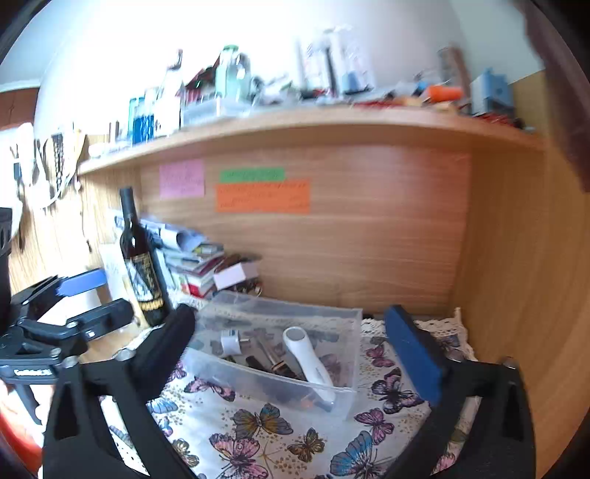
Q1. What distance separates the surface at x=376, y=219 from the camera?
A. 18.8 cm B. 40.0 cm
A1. B.

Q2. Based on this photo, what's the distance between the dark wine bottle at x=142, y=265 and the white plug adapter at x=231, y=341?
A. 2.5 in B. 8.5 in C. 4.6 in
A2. B.

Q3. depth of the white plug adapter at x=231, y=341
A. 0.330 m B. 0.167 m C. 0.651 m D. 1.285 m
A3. A.

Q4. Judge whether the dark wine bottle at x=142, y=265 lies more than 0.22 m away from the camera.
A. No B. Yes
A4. B.

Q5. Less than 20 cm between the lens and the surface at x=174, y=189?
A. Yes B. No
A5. B.

